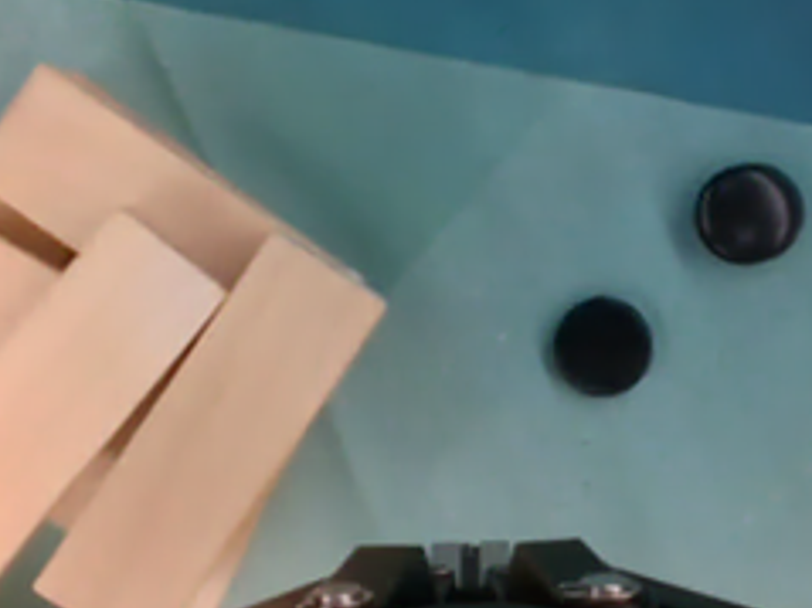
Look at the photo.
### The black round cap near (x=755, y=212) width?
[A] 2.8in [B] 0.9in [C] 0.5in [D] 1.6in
[B]

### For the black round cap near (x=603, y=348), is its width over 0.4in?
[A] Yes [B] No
[A]

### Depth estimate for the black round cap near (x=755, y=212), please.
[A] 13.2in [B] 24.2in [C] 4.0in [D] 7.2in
[A]

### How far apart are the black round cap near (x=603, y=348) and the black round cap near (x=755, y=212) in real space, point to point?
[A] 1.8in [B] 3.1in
[A]

